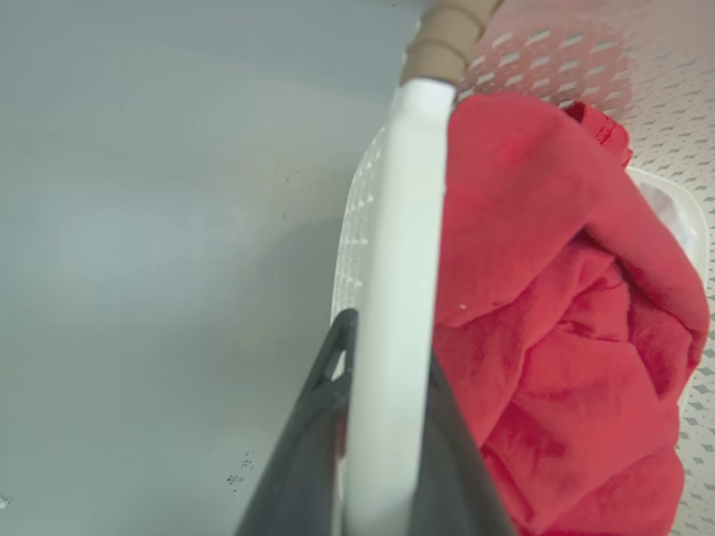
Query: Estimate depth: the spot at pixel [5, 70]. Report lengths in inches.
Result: Roughly 12.3 in
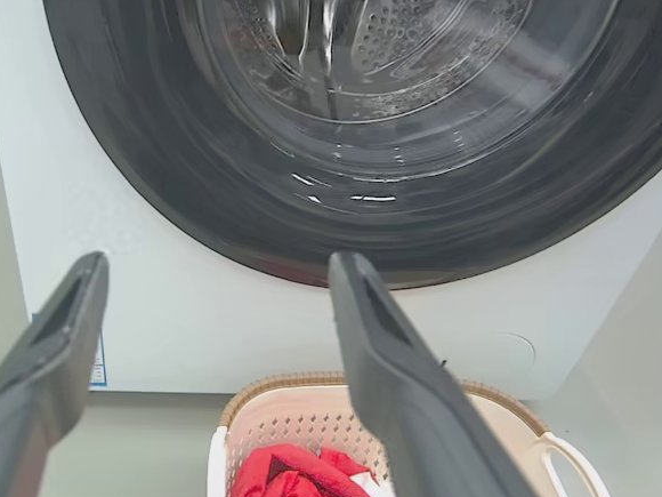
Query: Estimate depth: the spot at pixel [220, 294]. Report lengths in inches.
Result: Roughly 20.3 in
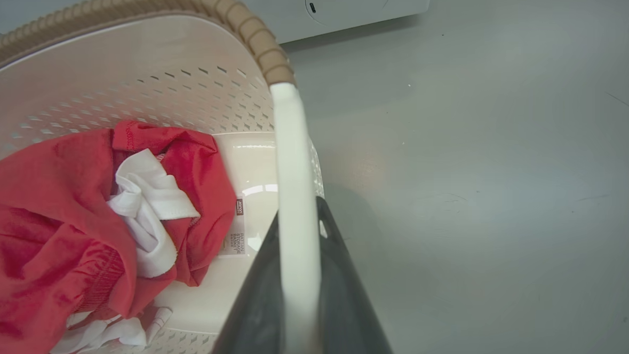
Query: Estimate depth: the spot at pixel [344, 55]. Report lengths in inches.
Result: Roughly 16.7 in
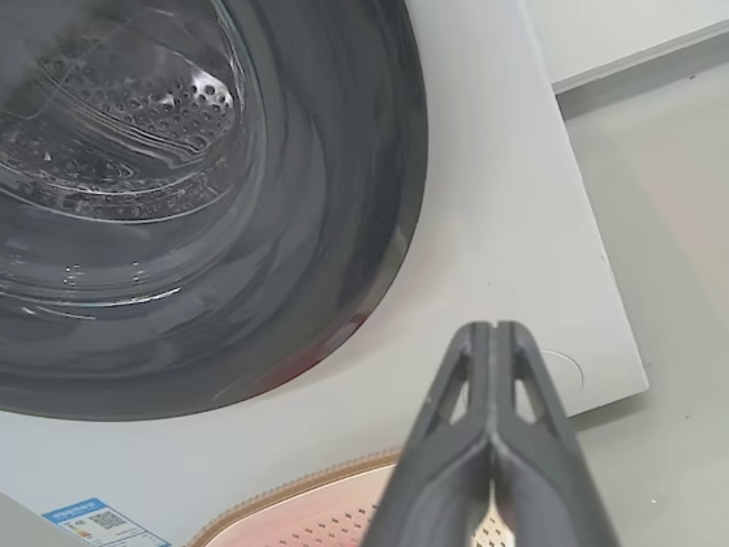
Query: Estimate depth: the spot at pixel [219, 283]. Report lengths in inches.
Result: Roughly 19.5 in
